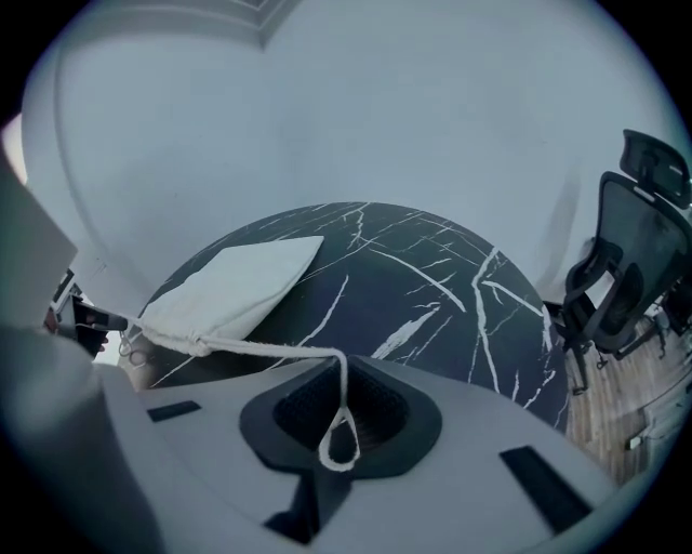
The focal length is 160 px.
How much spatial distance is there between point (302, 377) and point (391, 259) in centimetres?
22.1

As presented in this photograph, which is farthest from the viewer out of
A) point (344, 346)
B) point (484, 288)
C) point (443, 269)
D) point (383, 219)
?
point (383, 219)

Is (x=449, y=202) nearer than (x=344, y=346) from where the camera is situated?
No

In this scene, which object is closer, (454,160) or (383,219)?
(383,219)

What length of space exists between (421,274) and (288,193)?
3.070 feet

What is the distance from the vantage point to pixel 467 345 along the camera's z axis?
0.134 m

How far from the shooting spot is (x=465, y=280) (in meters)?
0.200

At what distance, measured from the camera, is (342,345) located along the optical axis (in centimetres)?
15.7

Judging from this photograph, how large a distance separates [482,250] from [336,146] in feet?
2.556

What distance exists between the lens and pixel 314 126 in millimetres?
627

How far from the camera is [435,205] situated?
700mm

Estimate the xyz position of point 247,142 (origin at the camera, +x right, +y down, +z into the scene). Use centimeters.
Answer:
(-45.6, -61.7, 55.6)

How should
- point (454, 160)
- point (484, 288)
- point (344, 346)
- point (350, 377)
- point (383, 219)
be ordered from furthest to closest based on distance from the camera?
point (454, 160), point (383, 219), point (484, 288), point (344, 346), point (350, 377)

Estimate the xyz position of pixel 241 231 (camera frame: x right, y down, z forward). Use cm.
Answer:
(-33.7, -14.5, 46.5)

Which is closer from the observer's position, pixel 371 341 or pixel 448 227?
pixel 371 341

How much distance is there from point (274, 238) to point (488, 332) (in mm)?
436

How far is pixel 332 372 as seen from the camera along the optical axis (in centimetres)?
8.8

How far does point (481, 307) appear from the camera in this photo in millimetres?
163

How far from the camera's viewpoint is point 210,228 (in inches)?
19.96

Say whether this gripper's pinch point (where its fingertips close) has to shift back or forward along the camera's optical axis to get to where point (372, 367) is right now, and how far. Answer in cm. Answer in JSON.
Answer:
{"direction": "back", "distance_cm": 2.3}

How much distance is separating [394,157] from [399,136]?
9.5 centimetres

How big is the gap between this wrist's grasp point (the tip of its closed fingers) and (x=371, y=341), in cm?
6.1

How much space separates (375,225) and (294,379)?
1.143ft

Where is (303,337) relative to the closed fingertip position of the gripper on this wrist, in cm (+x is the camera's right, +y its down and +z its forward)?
(-3.9, 1.4, 6.2)

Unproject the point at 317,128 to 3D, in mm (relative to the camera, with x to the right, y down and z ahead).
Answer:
(-139, -724, 630)

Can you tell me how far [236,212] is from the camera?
617mm

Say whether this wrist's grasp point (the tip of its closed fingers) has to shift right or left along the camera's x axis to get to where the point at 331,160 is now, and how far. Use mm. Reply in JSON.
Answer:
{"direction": "left", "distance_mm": 66}
